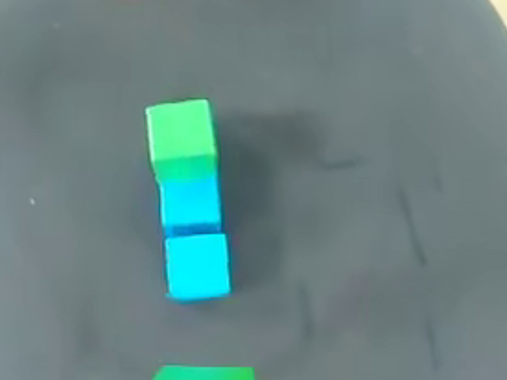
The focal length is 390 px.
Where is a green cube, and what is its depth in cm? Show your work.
Position in the image: (179, 130)
Endpoints: (177, 101), (186, 177)
Size in the image = √((186 - 177)² + (177 - 101)²) = 77 px
True size ≈ 3.7 cm
Depth = focal length · true size / size in the image = 390 · 3.7 / 77 = 18.7 cm
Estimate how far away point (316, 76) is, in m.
0.250
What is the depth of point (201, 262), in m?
0.193
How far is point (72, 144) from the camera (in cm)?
23.6
